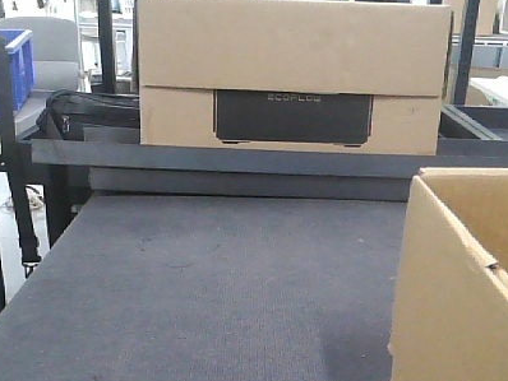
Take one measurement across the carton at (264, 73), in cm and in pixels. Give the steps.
Actual size ~ 45.2 cm
Opposite edges: (138, 69), (444, 80)
Size in the image = sqrt((444 - 138)**2 + (80 - 69)**2) = 306 px
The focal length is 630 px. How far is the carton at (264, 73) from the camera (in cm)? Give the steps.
Depth = focal length * actual size / size in the image = 630 * 45.2 / 306 = 93.1 cm
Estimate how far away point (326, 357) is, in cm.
59.6
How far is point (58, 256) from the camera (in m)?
0.792
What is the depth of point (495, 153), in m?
0.918
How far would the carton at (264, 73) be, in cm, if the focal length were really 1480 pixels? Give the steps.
Depth = focal length * actual size / size in the image = 1480 * 45.2 / 306 = 218.6 cm
